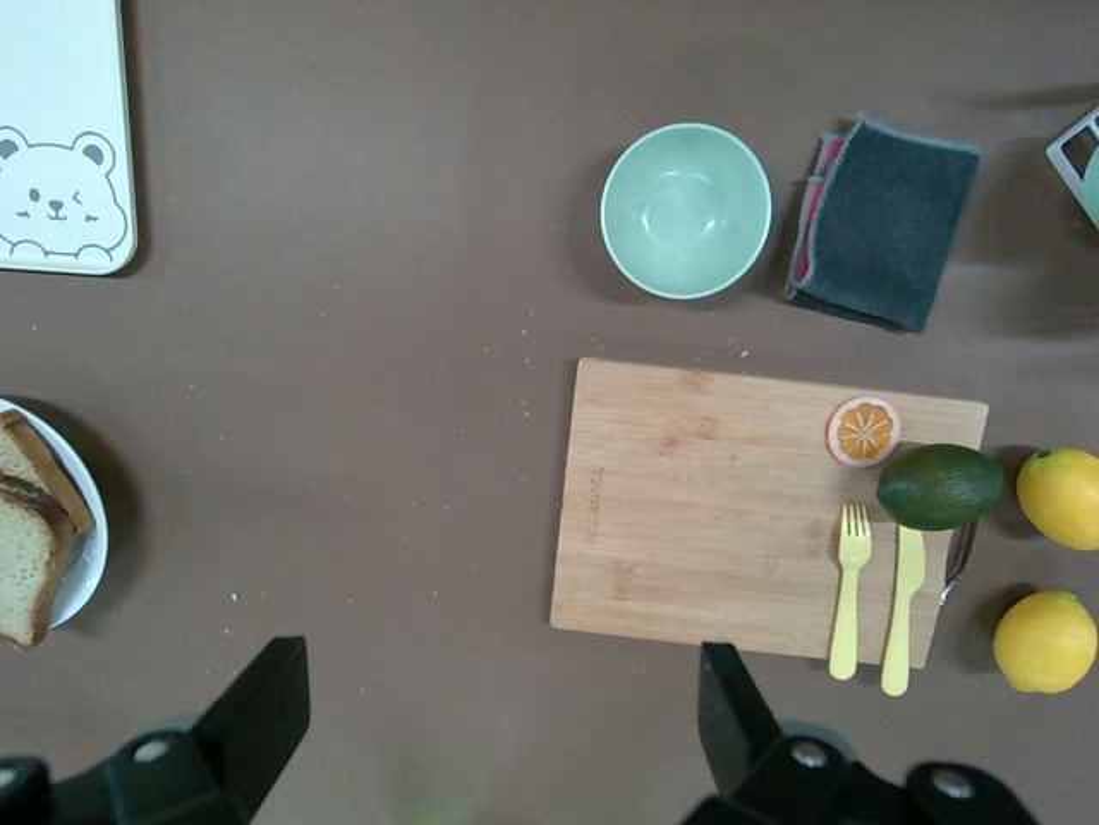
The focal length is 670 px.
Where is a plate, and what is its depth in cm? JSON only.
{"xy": [90, 549], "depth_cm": 57.3}
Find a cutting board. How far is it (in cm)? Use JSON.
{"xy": [708, 488], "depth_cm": 54.8}
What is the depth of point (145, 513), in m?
0.597
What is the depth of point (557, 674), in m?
0.606
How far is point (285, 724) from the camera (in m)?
0.138
